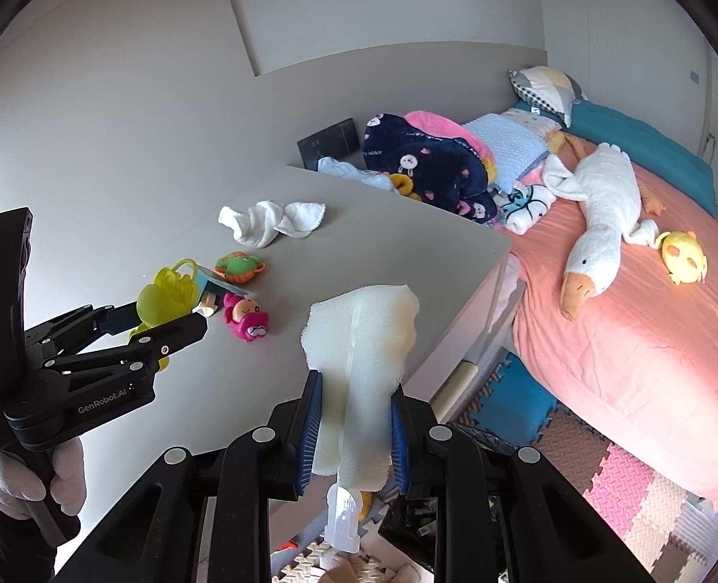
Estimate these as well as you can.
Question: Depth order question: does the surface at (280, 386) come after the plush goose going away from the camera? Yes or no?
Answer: No

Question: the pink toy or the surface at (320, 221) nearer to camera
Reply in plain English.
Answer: Closer: the pink toy

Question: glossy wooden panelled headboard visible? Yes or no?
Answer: No

